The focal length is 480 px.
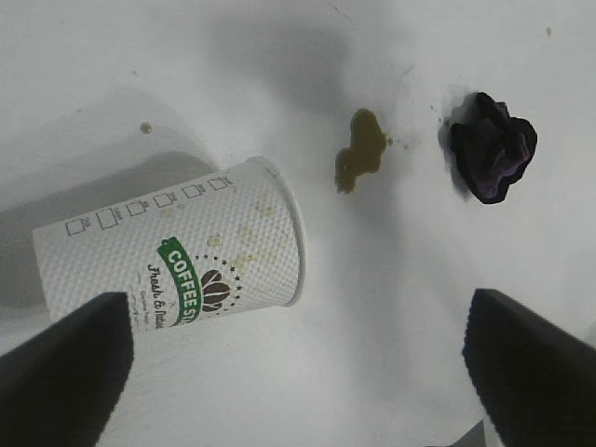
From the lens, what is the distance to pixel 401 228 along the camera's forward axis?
426 millimetres

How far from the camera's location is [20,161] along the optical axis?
24.9 centimetres

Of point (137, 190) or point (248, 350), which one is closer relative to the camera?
point (137, 190)

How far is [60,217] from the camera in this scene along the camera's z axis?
26.2cm

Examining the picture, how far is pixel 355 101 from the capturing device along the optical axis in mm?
374

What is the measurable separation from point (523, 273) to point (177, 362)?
1.356 ft

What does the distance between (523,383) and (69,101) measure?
25.1 cm

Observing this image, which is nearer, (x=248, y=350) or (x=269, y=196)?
(x=269, y=196)

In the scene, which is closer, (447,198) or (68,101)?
(68,101)

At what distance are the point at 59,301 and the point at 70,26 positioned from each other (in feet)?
0.47

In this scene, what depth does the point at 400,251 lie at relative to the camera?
16.90 inches

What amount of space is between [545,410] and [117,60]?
0.857 feet

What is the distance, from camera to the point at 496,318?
0.354 ft

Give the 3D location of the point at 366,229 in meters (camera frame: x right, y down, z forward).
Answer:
(0.052, 0.016, 0.400)

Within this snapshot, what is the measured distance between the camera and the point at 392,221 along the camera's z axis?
41.7 cm

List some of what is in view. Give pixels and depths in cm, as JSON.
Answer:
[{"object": "cup", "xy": [178, 256], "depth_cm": 22.2}, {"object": "small brown droplet", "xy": [146, 128], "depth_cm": 28.2}]

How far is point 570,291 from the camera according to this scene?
0.64 m

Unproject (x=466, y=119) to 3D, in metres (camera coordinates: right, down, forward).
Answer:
(0.155, -0.087, 0.460)
